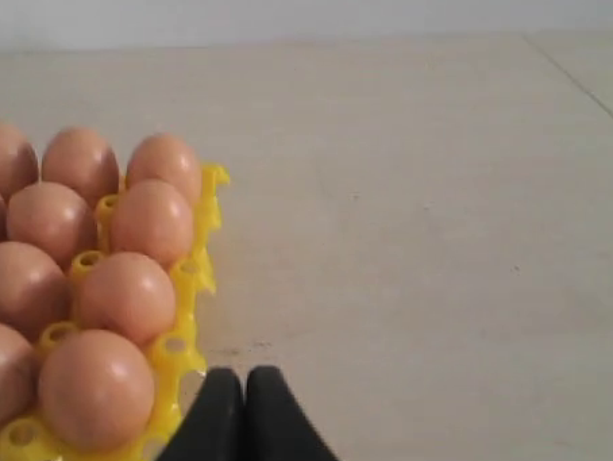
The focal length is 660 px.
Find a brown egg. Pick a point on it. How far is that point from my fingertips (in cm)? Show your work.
Where the fingertips would meet: at (246, 415), depth ≈ 12.0 cm
Brown egg: at (96, 383), depth ≈ 25.0 cm
Forward = object depth - fingertip depth = 25.0 - 12.0 = 13.0 cm
Right of the fingertips ≈ -5.7 cm
Down from the fingertips ≈ 2.2 cm
Distance = √(forward² + right² + down²) = √(13.0² + (-5.7)² + 2.2²) = 14.4 cm
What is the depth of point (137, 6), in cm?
61.9
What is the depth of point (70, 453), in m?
0.258
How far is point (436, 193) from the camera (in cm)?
46.1
